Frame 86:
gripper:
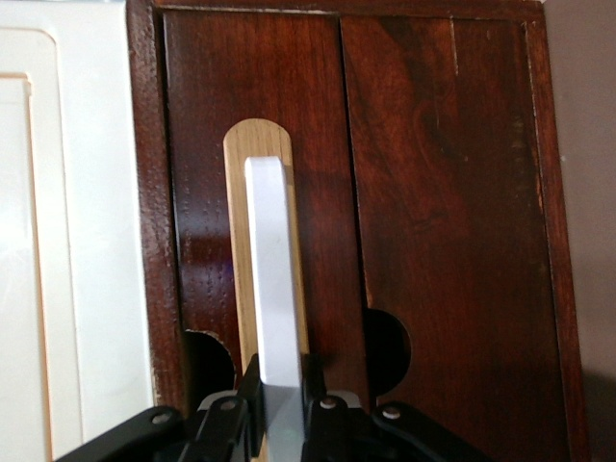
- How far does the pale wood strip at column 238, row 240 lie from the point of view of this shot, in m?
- That's 0.158 m.
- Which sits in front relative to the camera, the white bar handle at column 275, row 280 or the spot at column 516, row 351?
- Should be the white bar handle at column 275, row 280.
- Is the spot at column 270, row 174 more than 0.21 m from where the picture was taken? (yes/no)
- no
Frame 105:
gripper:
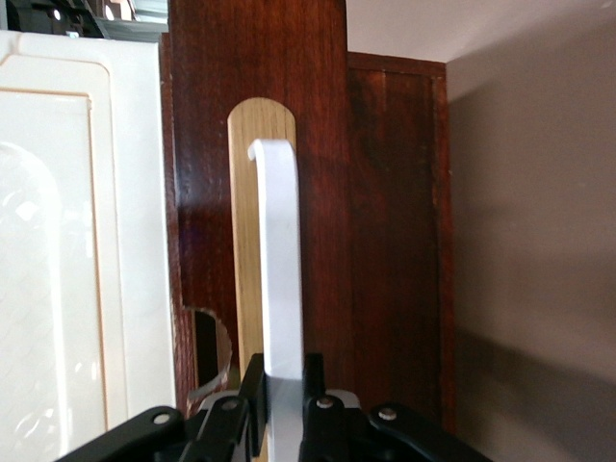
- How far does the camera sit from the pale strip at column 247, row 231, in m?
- Depth: 0.154 m.
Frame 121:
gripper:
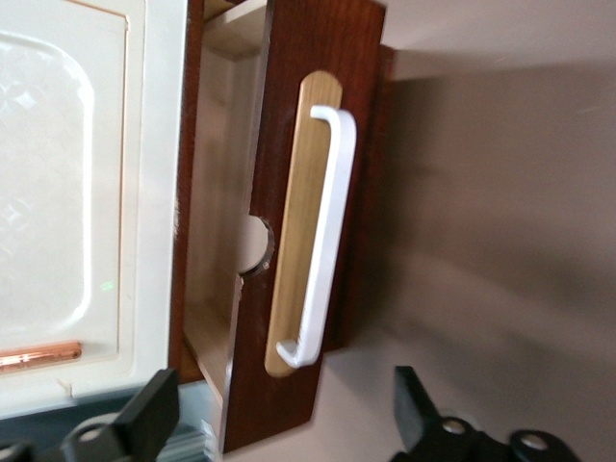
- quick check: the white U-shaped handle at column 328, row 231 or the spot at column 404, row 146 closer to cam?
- Closer: the white U-shaped handle at column 328, row 231
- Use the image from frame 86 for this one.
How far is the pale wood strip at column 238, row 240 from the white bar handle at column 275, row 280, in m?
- About 0.034 m apart.
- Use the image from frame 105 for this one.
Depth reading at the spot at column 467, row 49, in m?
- I'd estimate 0.253 m.
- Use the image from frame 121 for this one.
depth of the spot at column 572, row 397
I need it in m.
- The spot at column 572, row 397 sits about 0.247 m away.
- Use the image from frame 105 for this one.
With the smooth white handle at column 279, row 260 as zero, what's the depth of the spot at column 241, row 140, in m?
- Roughly 0.024 m farther from the camera.
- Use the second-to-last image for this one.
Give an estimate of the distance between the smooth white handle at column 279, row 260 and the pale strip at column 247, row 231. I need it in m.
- I'd say 0.028 m.
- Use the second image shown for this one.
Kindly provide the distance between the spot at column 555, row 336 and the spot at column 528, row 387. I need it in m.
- I'd say 0.041 m.
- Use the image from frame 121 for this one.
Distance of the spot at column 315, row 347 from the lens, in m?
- The spot at column 315, row 347 sits about 0.251 m away.
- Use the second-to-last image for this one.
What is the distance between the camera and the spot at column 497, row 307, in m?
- The spot at column 497, row 307 sits about 0.242 m away.
